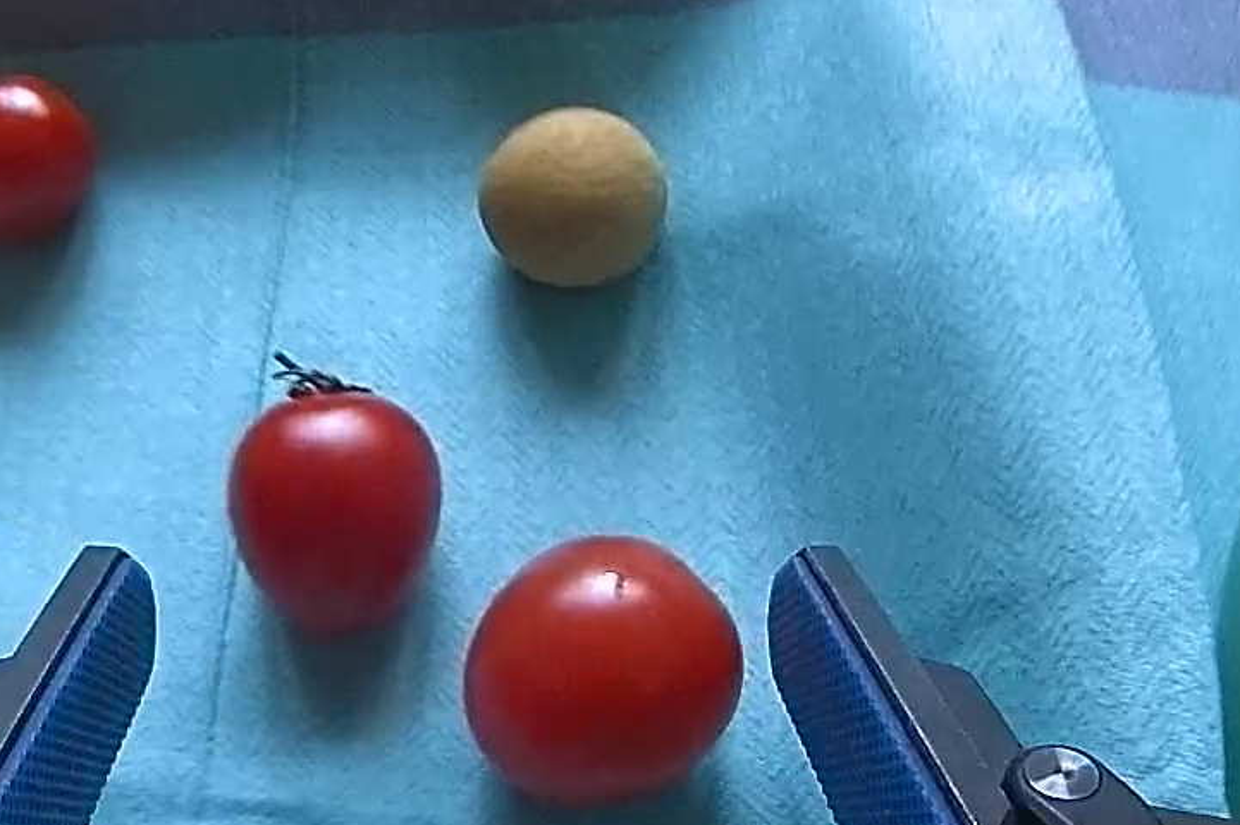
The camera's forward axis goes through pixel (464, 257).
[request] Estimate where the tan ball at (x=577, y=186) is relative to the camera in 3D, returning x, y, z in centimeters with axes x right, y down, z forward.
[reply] 1.6, -1.3, 14.6
